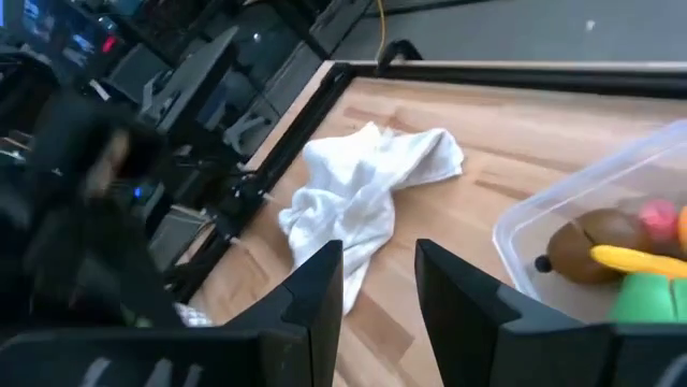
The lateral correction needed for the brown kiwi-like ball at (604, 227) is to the right.
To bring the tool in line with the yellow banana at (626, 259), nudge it right.
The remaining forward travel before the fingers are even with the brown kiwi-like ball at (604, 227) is 13.6 cm.
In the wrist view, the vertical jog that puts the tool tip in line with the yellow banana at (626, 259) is 6.8 cm down.
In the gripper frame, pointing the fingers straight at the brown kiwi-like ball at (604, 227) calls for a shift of 17.7 cm right and 5.7 cm down.
